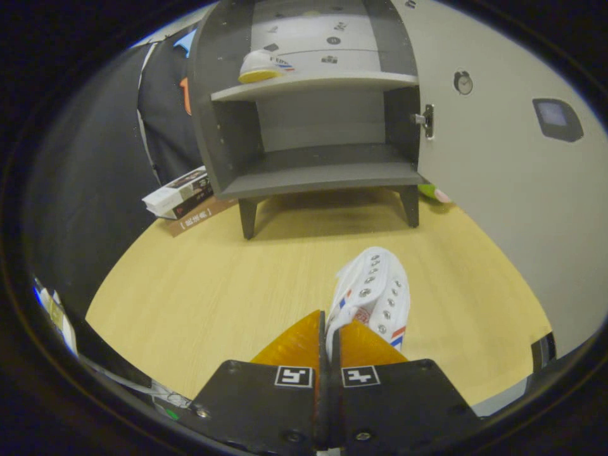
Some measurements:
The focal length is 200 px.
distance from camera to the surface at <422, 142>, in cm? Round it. About 26 cm.
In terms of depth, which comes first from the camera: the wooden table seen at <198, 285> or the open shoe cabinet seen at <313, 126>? The wooden table.
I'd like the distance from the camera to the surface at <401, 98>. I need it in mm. About 298 mm.
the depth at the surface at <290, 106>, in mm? About 457 mm.
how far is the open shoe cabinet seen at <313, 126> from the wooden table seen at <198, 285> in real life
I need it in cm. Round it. About 51 cm.
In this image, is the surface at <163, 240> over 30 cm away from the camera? Yes.
